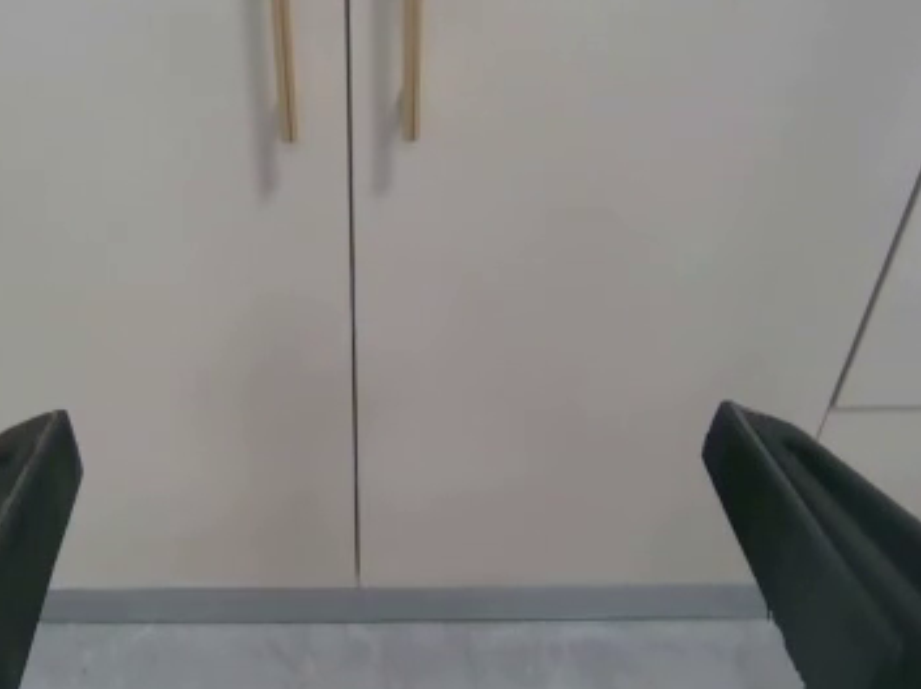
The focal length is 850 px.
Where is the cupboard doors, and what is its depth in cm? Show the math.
Location: (598, 254)
Edge pixels: (358, 288), (870, 288)
Apparent size = 870 - 358 = 512 px
Physical size ≈ 37.7 cm
Depth = focal length * physical size / apparent size = 850 * 37.7 / 512 = 62.6 cm
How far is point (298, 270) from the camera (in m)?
0.622
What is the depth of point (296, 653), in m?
0.911
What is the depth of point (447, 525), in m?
0.784
